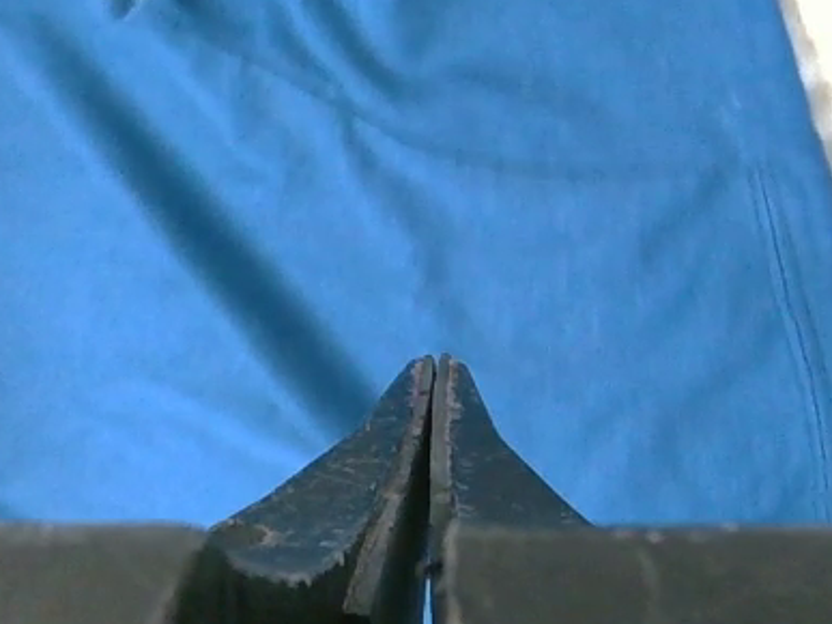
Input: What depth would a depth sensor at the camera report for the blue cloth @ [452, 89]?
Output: About 23.8 centimeters
